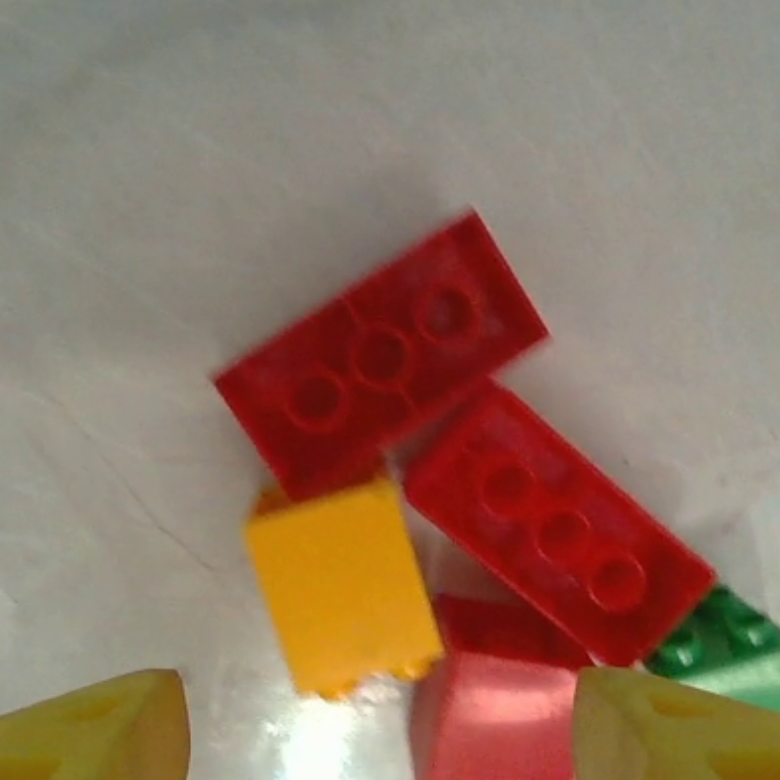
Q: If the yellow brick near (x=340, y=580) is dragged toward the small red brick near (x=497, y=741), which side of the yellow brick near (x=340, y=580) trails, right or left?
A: Left.
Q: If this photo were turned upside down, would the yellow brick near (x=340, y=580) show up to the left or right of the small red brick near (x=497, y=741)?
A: Right.
